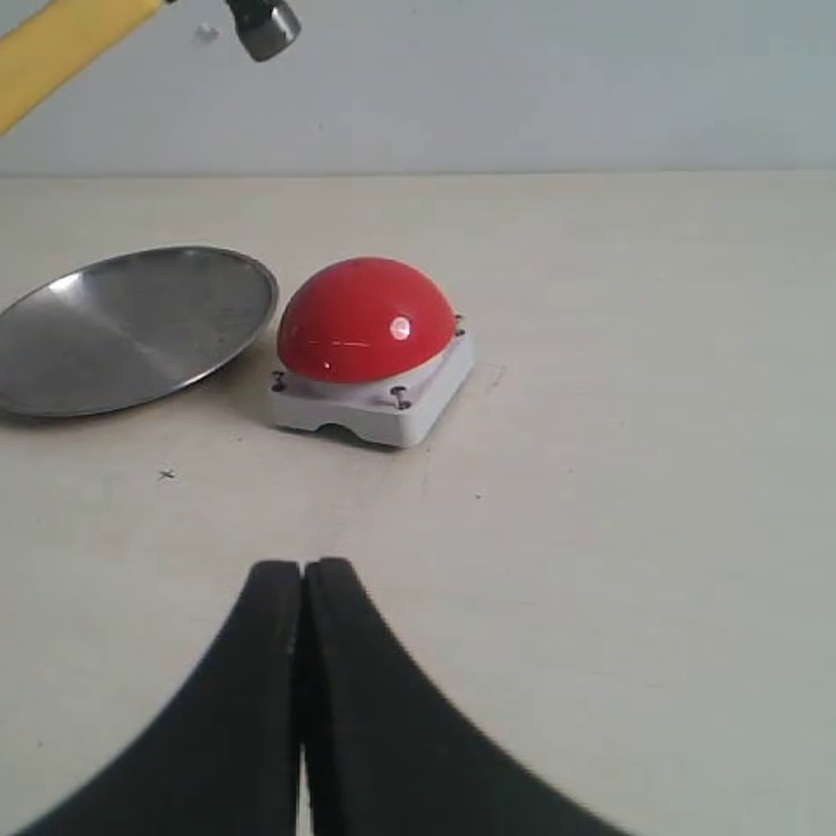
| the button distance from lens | 415 millimeters |
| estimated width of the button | 103 millimeters |
